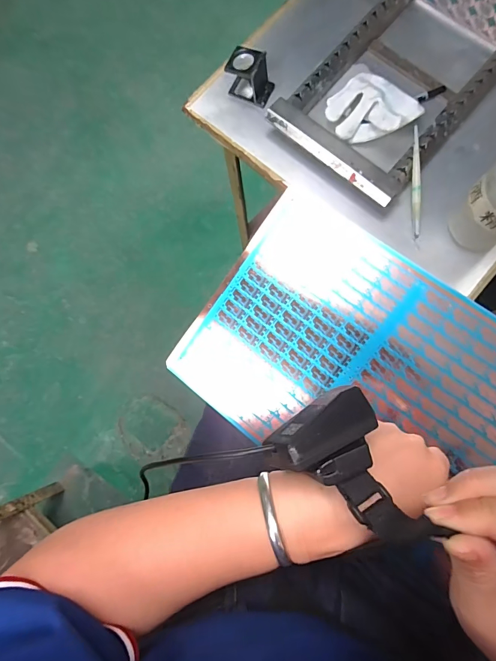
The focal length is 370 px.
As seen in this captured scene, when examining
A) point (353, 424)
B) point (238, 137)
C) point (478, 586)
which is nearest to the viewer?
point (478, 586)

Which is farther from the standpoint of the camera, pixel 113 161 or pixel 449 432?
pixel 113 161

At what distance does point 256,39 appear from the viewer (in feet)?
1.760

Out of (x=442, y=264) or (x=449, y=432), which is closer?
(x=449, y=432)

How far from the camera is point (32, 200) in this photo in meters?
1.059

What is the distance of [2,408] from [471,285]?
1.095m

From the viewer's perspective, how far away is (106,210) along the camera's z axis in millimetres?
1076

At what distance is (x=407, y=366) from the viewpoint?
0.365 metres

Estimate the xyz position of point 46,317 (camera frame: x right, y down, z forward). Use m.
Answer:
(-0.550, -0.037, 1.007)

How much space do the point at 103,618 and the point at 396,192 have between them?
1.629ft

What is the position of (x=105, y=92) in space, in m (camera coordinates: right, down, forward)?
(-0.417, -0.696, 1.079)

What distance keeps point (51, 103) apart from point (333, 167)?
1.028 meters

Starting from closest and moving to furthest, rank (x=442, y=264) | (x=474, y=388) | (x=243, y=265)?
1. (x=474, y=388)
2. (x=243, y=265)
3. (x=442, y=264)

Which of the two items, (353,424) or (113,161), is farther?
(113,161)

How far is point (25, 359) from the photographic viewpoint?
3.251 feet

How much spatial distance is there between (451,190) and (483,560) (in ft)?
1.491

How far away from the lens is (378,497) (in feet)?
0.698

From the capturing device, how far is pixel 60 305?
1.001 metres

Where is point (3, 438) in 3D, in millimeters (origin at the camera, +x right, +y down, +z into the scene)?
(-637, 281, 963)

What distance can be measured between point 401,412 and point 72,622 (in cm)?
30.7

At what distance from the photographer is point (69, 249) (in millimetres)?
1053

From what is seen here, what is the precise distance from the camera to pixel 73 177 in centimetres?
107.9

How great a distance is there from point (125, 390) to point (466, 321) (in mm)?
828
